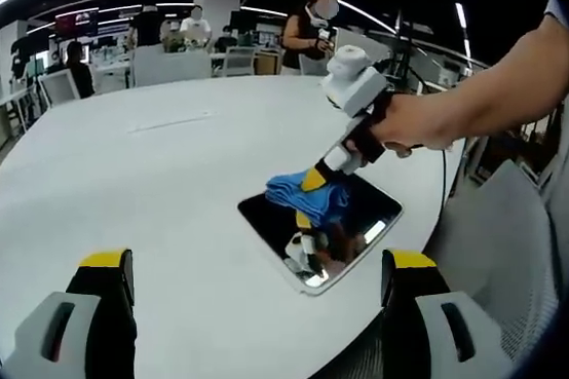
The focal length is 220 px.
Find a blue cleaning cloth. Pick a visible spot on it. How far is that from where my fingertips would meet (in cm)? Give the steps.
Where the fingertips would meet: at (250, 249), depth ≈ 12.4 cm
Blue cleaning cloth: at (325, 203), depth ≈ 27.9 cm
Ahead = object depth - fingertip depth = 27.9 - 12.4 = 15.5 cm
Right of the fingertips ≈ 9.7 cm
Down from the fingertips ≈ 0.1 cm
Distance = √(ahead² + right² + down²) = √(15.5² + 9.7² + 0.1²) = 18.3 cm
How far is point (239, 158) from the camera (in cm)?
42.9
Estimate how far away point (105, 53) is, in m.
3.73
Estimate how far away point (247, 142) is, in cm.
49.5
